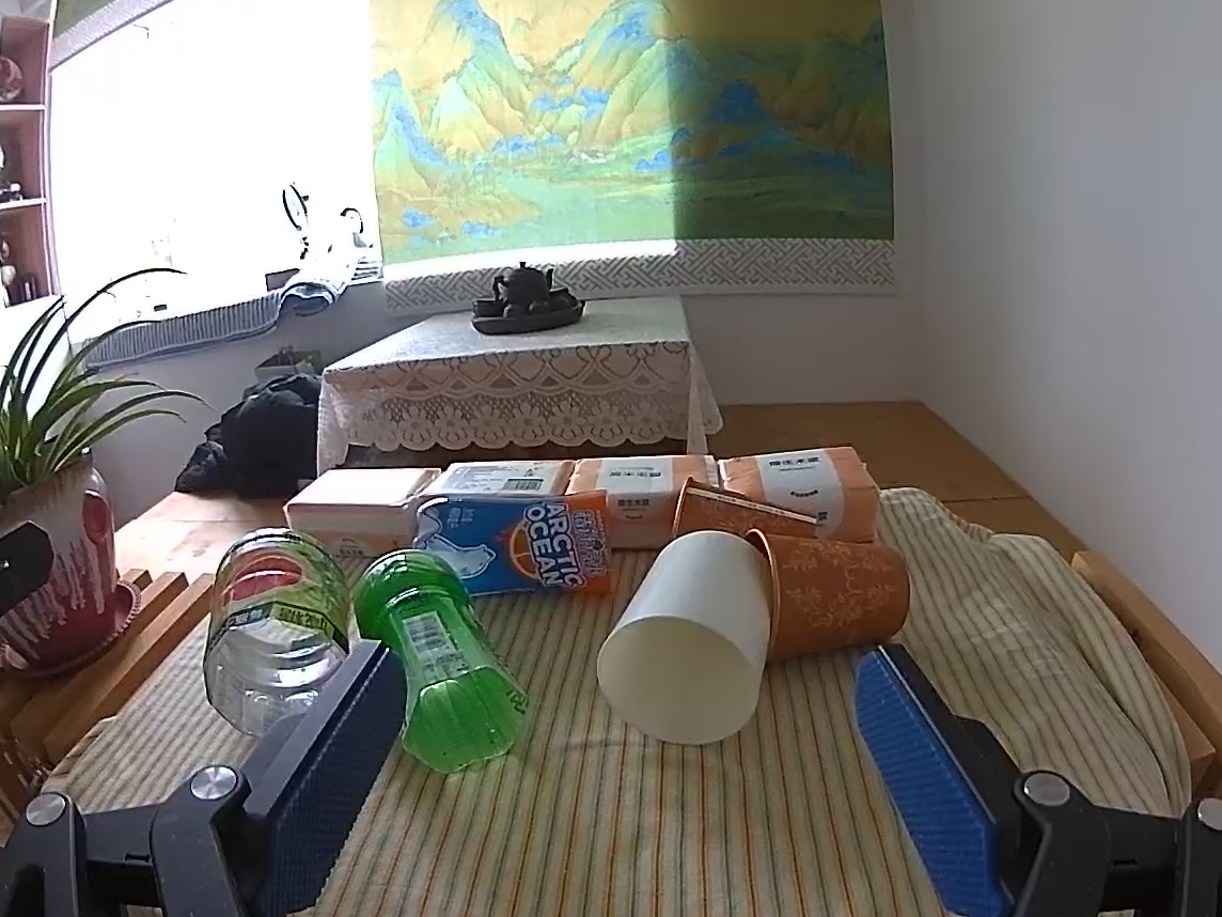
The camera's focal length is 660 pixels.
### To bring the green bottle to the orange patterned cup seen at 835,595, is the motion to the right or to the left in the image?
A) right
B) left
A

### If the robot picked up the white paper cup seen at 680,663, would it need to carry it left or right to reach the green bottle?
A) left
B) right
A

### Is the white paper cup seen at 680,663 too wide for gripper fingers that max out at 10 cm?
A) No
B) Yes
A

